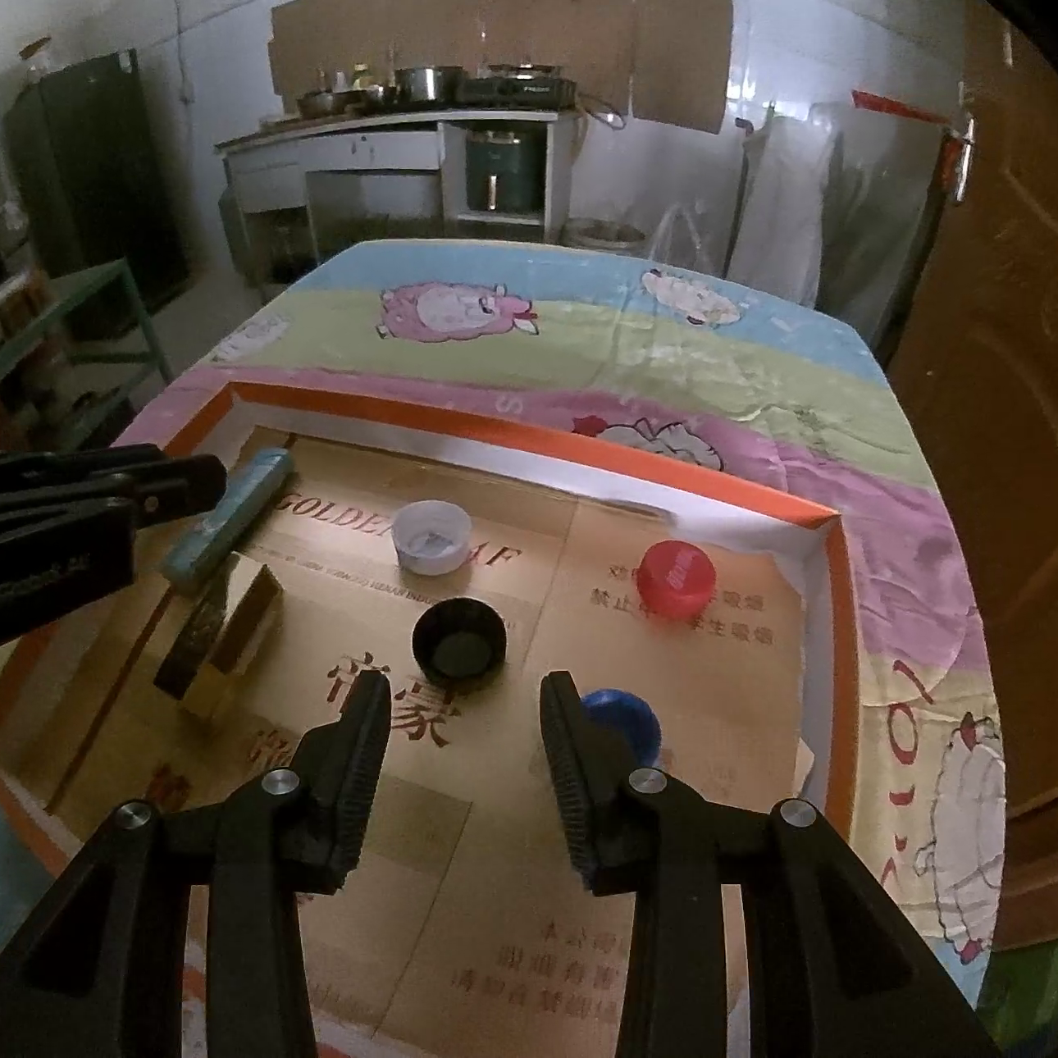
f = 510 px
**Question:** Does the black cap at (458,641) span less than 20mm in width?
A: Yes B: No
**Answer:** B

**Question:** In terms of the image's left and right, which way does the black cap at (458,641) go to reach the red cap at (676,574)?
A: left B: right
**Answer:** B

